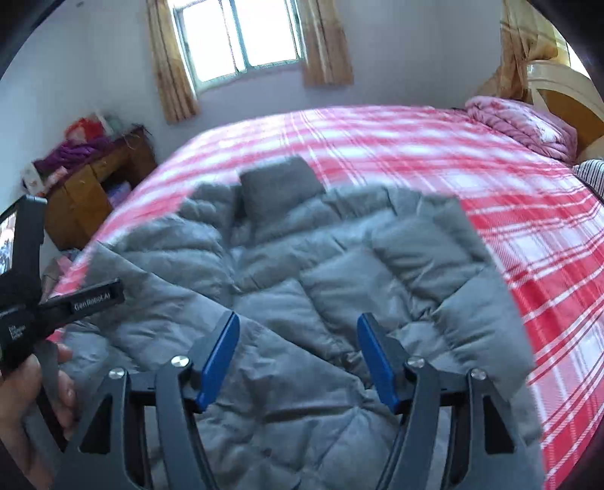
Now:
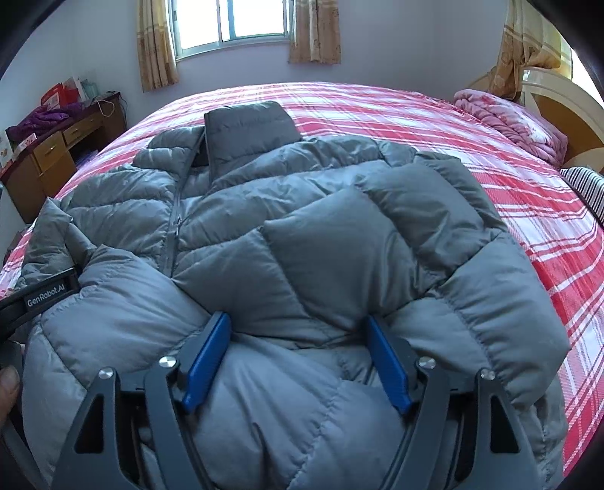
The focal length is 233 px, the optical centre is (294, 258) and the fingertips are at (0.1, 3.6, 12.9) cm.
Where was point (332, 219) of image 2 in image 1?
[346, 274]
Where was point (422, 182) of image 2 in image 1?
[418, 234]
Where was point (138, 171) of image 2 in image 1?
[188, 224]
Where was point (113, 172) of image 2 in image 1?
[164, 222]
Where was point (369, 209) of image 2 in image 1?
[374, 262]
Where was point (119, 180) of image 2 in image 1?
[171, 231]
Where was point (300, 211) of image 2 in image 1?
[324, 264]
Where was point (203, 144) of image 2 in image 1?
[241, 200]
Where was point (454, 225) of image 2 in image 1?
[443, 265]
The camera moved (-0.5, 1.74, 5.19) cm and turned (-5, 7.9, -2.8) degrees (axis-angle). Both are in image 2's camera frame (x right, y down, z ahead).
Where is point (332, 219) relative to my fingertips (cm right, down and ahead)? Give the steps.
Match in image 1: (346, 274)
Lens distortion: small
Without the rotation = (346, 274) rotated by (5, -7.9, 2.8) degrees = (313, 255)
Shift in y = 255 - 219 = 36 px
Pixels from centre = 255 - 258 = -3 px
Depth = (focal length × move down - pixels from centre × move ahead) / shift = (233 × 1.74 - (-3) × 5.19) / 36 = (405.42 - (-15.57)) / 36 = 420.99 / 36 = 11.7 cm
Right of the camera = (x - centre x) × depth / focal length = (332 - 294) × 11.7 / 233 = 1.9 cm
Down from the camera = (y - centre y) × depth / focal length = (219 - 258) × 11.7 / 233 = -2.0 cm
From the fingertips = (right, down, depth) - fingertips = (1.9, -2.0, 11.7) - (0.1, 3.6, 12.9) = (1.8, -5.6, -1.2) cm
Between the fingers? no
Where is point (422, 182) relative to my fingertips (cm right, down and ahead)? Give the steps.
Match in image 1: (418, 234)
Lens distortion: too large to triangulate
Estimated depth ≈ 13.1 cm
Right of the camera ≈ 8.4 cm
Down from the camera ≈ -5.0 cm
From the fingertips = (right, down, depth) - fingertips = (8.4, -5.0, 13.1) - (0.1, 3.6, 12.9) = (8.3, -8.6, 0.2) cm
Between the fingers? no
